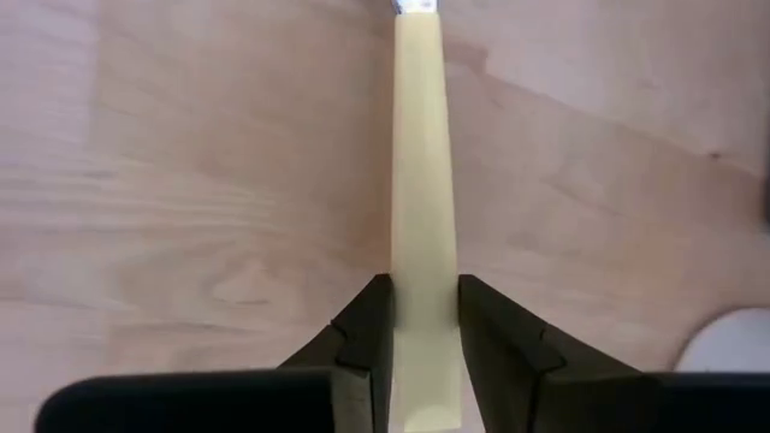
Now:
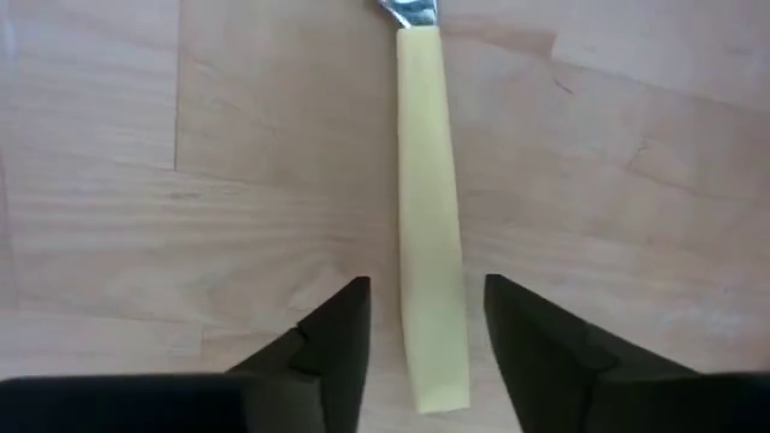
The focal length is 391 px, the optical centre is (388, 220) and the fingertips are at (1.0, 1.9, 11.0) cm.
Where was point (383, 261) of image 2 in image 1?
[315, 258]
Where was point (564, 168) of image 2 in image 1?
[494, 181]
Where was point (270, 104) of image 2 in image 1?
[195, 86]
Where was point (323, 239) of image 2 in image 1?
[247, 232]
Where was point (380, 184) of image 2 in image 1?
[310, 181]
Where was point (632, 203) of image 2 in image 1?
[552, 217]
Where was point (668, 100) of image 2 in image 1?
[588, 124]
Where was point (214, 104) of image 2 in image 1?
[135, 80]
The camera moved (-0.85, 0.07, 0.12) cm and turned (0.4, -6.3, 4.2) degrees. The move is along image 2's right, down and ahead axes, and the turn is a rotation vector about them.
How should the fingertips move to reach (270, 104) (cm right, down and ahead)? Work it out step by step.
Same point in image 1: (195, 86)
Lens distortion: small
Without the rotation = (195, 86) rotated by (-0.4, 6.3, -4.2) degrees = (238, 108)
Disparity in x = 238 - 270 = -32 px
Pixels from centre = 238 - 388 = -150 px
Depth = (focal length * move right - pixels from centre * move ahead) / disparity = (391 * (-0.85) - (-150) * 0.12) / (-32) = (-332.35 - (-18)) / (-32) = -314.35 / (-32) = 9.8 cm
Right of the camera = (x - centre x) * depth / focal length = (270 - 388) * 9.8 / 391 = -3.0 cm
Down from the camera = (y - centre y) * depth / focal length = (104 - 220) * 9.8 / 391 = -2.9 cm
From the fingertips = (right, down, depth) - fingertips = (-3.0, -2.9, 9.8) - (1.0, 1.9, 11.0) = (-4.0, -4.8, -1.2) cm
Would closing now pinch that exact spot? no
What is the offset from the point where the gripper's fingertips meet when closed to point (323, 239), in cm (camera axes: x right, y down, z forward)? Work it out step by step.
Same point in image 1: (247, 232)
Lens distortion: small
Without the rotation = (247, 232) rotated by (-0.4, 6.3, -4.2) degrees = (295, 243)
Disparity in x = 295 - 323 = -28 px
Pixels from centre = 295 - 388 = -93 px
Depth = (focal length * move right - pixels from centre * move ahead) / disparity = (391 * (-0.85) - (-93) * 0.12) / (-28) = (-332.35 - (-11.16)) / (-28) = -321.19 / (-28) = 11.5 cm
Right of the camera = (x - centre x) * depth / focal length = (323 - 388) * 11.5 / 391 = -1.9 cm
Down from the camera = (y - centre y) * depth / focal length = (239 - 220) * 11.5 / 391 = 0.6 cm
From the fingertips = (right, down, depth) - fingertips = (-1.9, 0.6, 11.5) - (1.0, 1.9, 11.0) = (-2.9, -1.3, 0.5) cm
Would closing now pinch that exact spot? maybe
